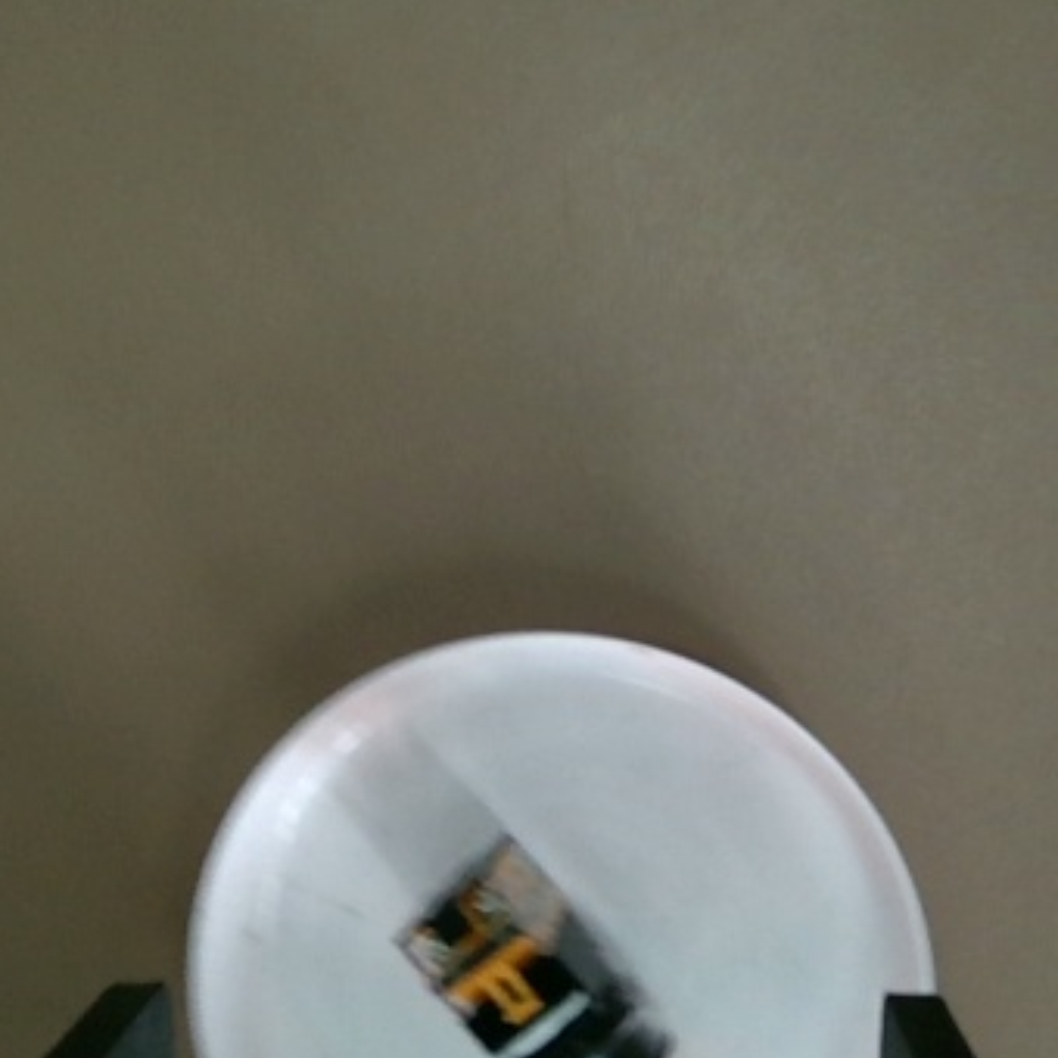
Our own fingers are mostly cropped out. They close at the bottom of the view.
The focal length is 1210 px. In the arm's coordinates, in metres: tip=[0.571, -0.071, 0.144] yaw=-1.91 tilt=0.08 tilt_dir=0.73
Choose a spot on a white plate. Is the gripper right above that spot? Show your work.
White plate: pixel (695, 826)
Going straight down, the gripper lands at: (607, 776)
Gap right in the picture ≈ 0.022 m
Gap up in the picture ≈ -0.014 m
Picture right, in the arm's axes = (cos(yaw), sin(yaw)) = (cos(-1.91), sin(-1.91)) = (-0.333, -0.943)
Picture up, in the arm's axes = (-sin(yaw), cos(yaw)) = (0.943, -0.333)
Move = gap right × picture right + gap up × picture up = 0.022 × (-0.333, -0.943) + (-0.014) × (0.943, -0.333) = (-0.021, -0.016) m
Goal = tip + move = (0.571, -0.071) + (-0.021, -0.016) = (0.550, -0.087) m
Length of the move = √((-0.021)² + (-0.016)²) = 0.026 m
Lined up (within 0.02 m)? 0.026 ≥ 0.02, so no
